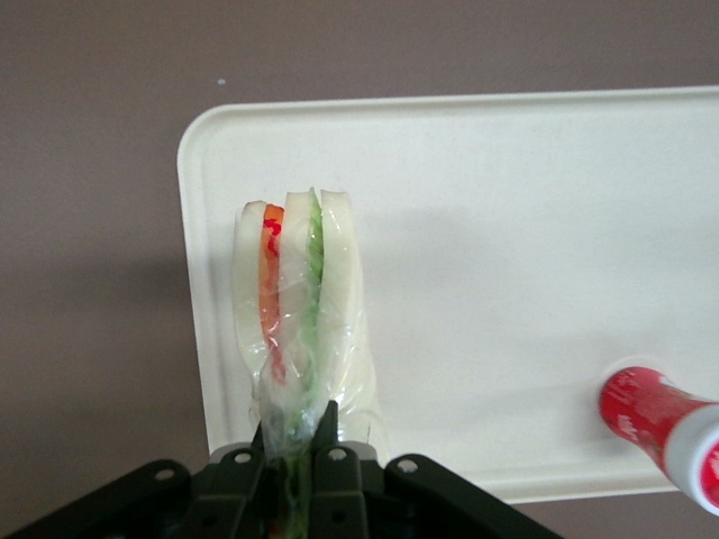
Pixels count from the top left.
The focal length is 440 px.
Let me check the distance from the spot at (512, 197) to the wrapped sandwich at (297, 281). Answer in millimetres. 166 mm
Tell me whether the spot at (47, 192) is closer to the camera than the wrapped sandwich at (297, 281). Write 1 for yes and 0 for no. 0
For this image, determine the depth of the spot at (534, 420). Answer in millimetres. 296 mm
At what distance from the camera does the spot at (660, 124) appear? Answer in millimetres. 271 mm
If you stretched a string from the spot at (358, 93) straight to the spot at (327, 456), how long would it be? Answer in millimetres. 216 mm
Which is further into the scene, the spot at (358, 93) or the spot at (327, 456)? The spot at (358, 93)
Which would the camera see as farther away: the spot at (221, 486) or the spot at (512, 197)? The spot at (512, 197)
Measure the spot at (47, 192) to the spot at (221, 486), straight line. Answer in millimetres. 248 mm
